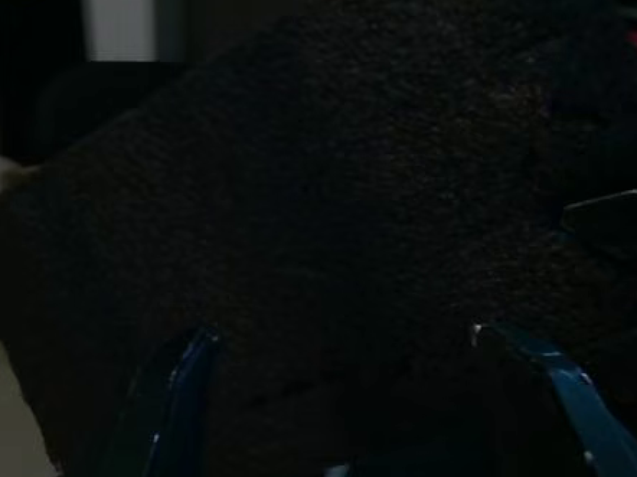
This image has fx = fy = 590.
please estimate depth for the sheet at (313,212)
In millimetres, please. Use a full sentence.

In this image, the depth of the sheet at (313,212) is roughly 185 mm.

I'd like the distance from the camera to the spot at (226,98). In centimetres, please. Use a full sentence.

The camera is separated from the spot at (226,98) by 18.7 cm.

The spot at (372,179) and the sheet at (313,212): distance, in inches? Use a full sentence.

The vector from the spot at (372,179) to the sheet at (313,212) has a length of 0.8 in.

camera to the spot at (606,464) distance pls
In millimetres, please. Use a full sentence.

Measured from the camera, the spot at (606,464) is 70 mm away.

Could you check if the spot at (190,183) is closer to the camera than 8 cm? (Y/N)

N

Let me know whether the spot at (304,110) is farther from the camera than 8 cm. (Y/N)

Y

